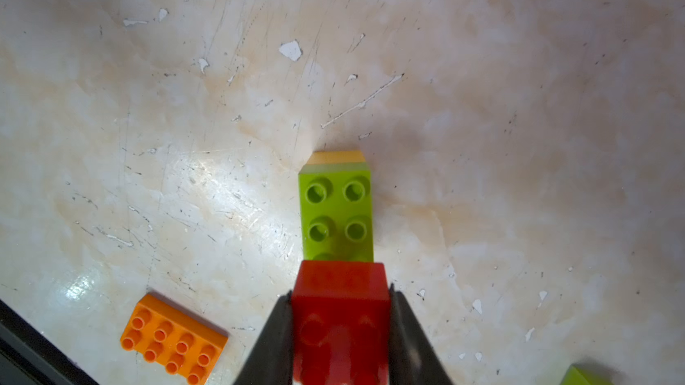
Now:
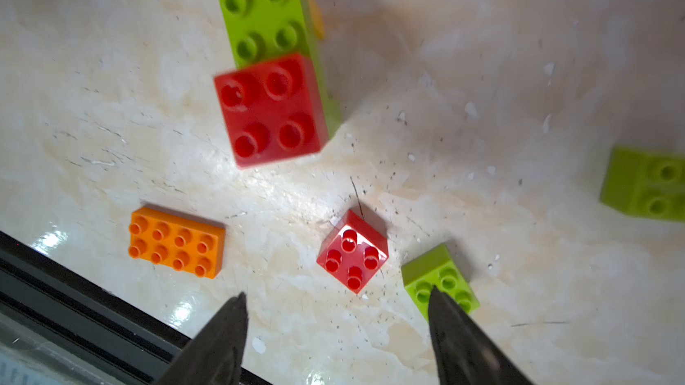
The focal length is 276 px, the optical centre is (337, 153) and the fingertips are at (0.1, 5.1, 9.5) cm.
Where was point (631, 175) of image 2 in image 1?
out of view
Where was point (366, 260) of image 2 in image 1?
out of view
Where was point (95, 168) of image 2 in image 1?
[108, 242]
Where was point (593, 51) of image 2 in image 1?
[576, 293]
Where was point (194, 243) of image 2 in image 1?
[195, 350]
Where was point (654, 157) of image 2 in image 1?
out of view
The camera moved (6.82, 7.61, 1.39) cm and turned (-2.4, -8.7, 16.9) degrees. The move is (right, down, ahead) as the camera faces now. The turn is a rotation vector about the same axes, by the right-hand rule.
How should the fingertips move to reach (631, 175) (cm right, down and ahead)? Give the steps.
Match in image 1: out of view, so can't triangulate
Estimated depth ≈ 14.1 cm
Right of the camera = (x - centre x) · depth / focal length = (631 - 337) · 14.1 / 276 = 15.0 cm
Down from the camera = (y - centre y) · depth / focal length = (175 - 153) · 14.1 / 276 = 1.1 cm
From the fingertips = (right, down, depth) - fingertips = (15.0, 1.1, 14.1) - (0.1, 5.1, 9.5) = (14.9, -4.0, 4.6) cm
Between the fingers? no
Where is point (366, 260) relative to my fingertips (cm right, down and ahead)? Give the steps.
Match in image 1: out of view, so can't triangulate
Estimated depth ≈ 16.2 cm
Right of the camera ≈ 1.7 cm
Down from the camera ≈ 5.9 cm
From the fingertips = (right, down, depth) - fingertips = (1.7, 5.9, 16.2) - (0.1, 5.1, 9.5) = (1.6, 0.8, 6.7) cm
Between the fingers? no
